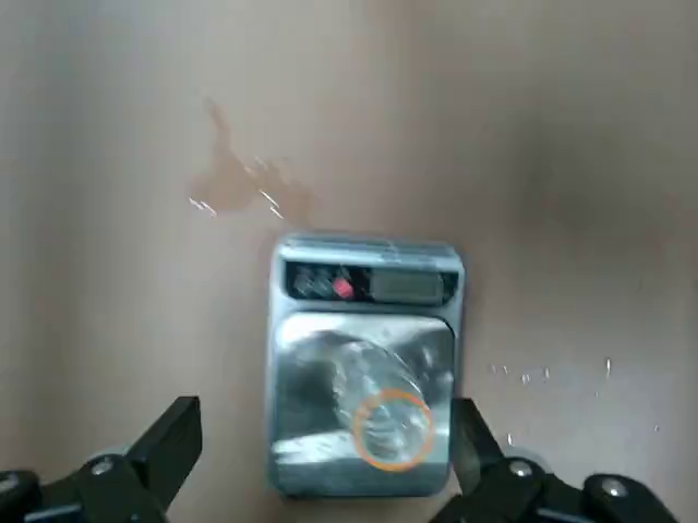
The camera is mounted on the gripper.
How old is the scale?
I can't tell the scale's age from a photo.
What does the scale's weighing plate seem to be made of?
It seems to be made of shiny metal.
Please tell me the depth of the wet stain at pixel [235, 180] as seen from the camera. Answer in millimetres.
351 mm.
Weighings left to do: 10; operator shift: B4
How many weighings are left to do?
There are 10 weighings left to do.
What's the depth of the point at [594, 45] in this frame? Answer in millimetres.
372 mm.
I want to know how far the electronic balance at pixel [371, 286] is from the wet stain at pixel [235, 180]. Answer in millimetres.
143 mm.
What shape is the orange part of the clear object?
It is a round ring.
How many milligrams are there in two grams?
There are 2,000 milligrams in two grams.
